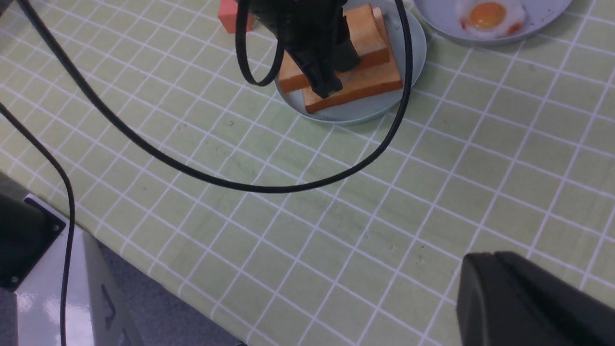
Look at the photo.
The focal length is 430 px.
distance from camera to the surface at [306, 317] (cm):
42.7
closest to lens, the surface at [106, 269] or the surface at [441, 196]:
surface at [441, 196]
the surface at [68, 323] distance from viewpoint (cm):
48.8
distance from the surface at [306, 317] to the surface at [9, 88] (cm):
60.4
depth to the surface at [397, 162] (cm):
47.2
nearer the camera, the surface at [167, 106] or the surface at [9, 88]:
surface at [167, 106]
